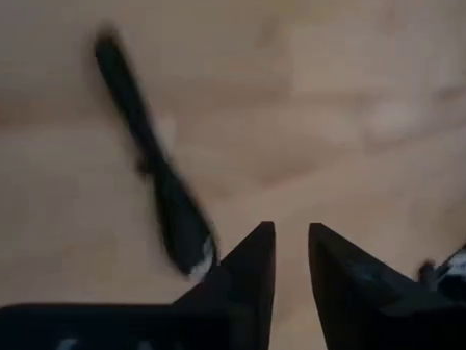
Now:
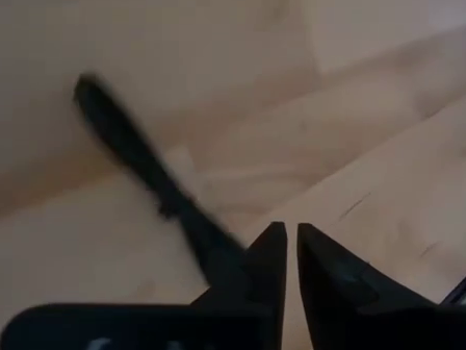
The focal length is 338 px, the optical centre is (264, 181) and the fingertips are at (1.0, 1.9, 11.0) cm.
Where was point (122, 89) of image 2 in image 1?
[132, 52]
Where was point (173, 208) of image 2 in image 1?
[151, 169]
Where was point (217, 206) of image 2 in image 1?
[189, 178]
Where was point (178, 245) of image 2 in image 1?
[146, 203]
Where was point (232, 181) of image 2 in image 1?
[206, 160]
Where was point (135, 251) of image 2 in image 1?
[107, 196]
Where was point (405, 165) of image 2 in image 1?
[347, 190]
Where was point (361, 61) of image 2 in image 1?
[325, 92]
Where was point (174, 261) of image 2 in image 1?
[139, 217]
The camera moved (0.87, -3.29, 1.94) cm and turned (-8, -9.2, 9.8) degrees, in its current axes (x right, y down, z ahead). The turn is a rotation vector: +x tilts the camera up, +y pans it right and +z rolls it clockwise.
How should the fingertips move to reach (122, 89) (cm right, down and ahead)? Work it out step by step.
Match in image 1: (132, 52)
Lens distortion: small
With the camera's turn undone = (132, 52) rotated by (8, 9.2, -9.8) degrees = (162, 24)
Disparity in y = 24 - 89 = -65 px
Pixels from centre = 24 - 181 = -157 px
Depth = (focal length · move down - pixels from centre · move ahead) / disparity = (338 · (-3.29) - (-157) · 1.94) / (-65) = (-1112.02 - (-304.58)) / (-65) = -807.44 / (-65) = 12.4 cm
Right of the camera = (x - centre x) · depth / focal length = (122 - 264) · 12.4 / 338 = -5.2 cm
Down from the camera = (y - centre y) · depth / focal length = (89 - 181) · 12.4 / 338 = -3.4 cm
Offset = (right, down, depth) - fingertips = (-5.2, -3.4, 12.4) - (1.0, 1.9, 11.0) = (-6.2, -5.3, 1.4) cm
Between the fingers? no
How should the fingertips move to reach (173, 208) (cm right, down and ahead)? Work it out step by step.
Match in image 1: (151, 169)
Lens distortion: small
With the camera's turn undone = (151, 169) rotated by (8, 9.2, -9.8) degrees = (203, 137)
Disparity in y = 137 - 208 = -71 px
Pixels from centre = 137 - 181 = -44 px
Depth = (focal length · move down - pixels from centre · move ahead) / disparity = (338 · (-3.29) - (-44) · 1.94) / (-71) = (-1112.02 - (-85.36)) / (-71) = -1026.66 / (-71) = 14.5 cm
Right of the camera = (x - centre x) · depth / focal length = (173 - 264) · 14.5 / 338 = -3.9 cm
Down from the camera = (y - centre y) · depth / focal length = (208 - 181) · 14.5 / 338 = 1.2 cm
Offset = (right, down, depth) - fingertips = (-3.9, 1.2, 14.5) - (1.0, 1.9, 11.0) = (-4.9, -0.7, 3.5) cm
Between the fingers? no
